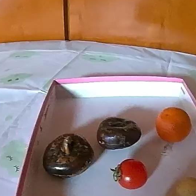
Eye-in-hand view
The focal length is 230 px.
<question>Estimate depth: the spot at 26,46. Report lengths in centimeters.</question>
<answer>54.5</answer>
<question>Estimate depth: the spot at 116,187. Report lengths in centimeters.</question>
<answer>19.2</answer>
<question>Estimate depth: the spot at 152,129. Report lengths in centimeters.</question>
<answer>25.7</answer>
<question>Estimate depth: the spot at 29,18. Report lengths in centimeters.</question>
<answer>57.8</answer>
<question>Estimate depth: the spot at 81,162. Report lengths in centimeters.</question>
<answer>19.7</answer>
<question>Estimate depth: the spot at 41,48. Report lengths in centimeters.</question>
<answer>51.6</answer>
